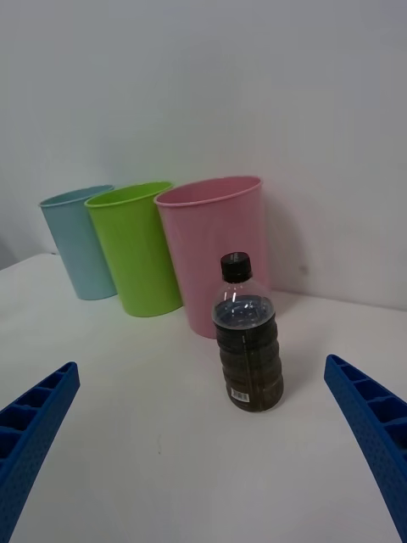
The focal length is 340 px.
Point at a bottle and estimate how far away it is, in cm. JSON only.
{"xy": [248, 335], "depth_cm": 33.7}
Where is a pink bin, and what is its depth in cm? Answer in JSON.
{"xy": [213, 247], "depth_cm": 44.7}
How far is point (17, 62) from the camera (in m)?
0.781
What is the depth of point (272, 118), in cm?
49.1
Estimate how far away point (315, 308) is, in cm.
54.9
